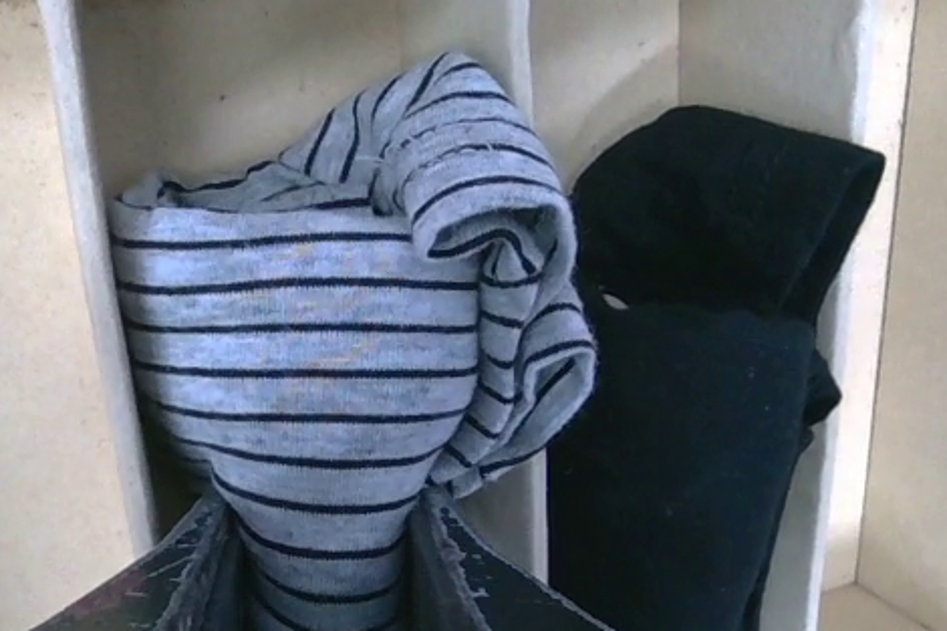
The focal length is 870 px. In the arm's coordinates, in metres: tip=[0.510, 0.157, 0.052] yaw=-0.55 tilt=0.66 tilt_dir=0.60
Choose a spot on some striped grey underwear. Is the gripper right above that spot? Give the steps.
Striped grey underwear: at (361, 347)
Going straight down, the gripper lands at: (330, 493)
Gap right in the picture ~ -0.005 m, after correcting for the viewing angle (in raw pixels, the point is right of the landing spot)
Gap up in the picture ~ 0.033 m
Picture right, in the arm's axes = (cos(yaw), sin(yaw)) = (cos(-0.55), sin(-0.55)) = (0.853, -0.523)
Picture up, in the arm's axes = (-sin(yaw), cos(yaw)) = (0.523, 0.853)
Move = gap right * picture right + gap up * picture up = -0.005 * (0.853, -0.523) + 0.033 * (0.523, 0.853) = (0.013, 0.031) m
Target = tip + move = (0.510, 0.157) + (0.013, 0.031) = (0.523, 0.188) m
Length of the move = sqrt(0.013**2 + 0.031**2) = 0.034 m
Lined up (within 0.02 m)? 0.034 >= 0.02, so no
